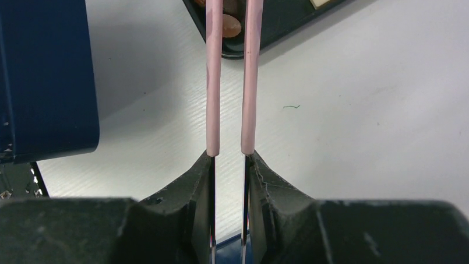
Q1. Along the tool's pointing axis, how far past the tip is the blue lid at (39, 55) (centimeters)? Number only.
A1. 6.4

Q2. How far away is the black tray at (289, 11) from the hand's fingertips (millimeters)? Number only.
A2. 199

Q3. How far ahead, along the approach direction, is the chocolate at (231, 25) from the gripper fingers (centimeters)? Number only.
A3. 17.1

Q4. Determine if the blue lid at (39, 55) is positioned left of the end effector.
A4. yes

